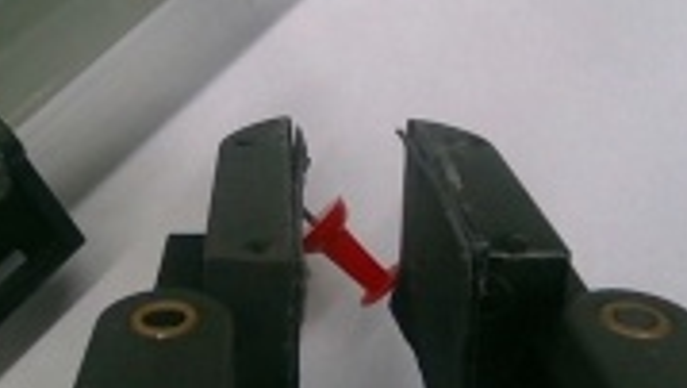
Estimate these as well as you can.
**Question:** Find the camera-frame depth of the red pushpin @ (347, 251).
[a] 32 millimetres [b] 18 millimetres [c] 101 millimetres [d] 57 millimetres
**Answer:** c

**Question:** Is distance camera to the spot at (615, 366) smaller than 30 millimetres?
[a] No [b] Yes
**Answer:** a

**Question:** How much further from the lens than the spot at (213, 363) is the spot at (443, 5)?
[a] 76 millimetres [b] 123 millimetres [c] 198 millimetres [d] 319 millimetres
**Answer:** a

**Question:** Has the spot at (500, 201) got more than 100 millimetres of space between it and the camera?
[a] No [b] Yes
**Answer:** a

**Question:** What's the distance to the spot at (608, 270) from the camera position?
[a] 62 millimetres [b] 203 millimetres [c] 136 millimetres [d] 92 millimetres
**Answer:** c

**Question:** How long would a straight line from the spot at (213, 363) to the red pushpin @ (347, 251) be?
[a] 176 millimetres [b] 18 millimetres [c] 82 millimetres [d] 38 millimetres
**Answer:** d

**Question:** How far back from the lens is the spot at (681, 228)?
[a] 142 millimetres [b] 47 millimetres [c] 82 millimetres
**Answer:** a

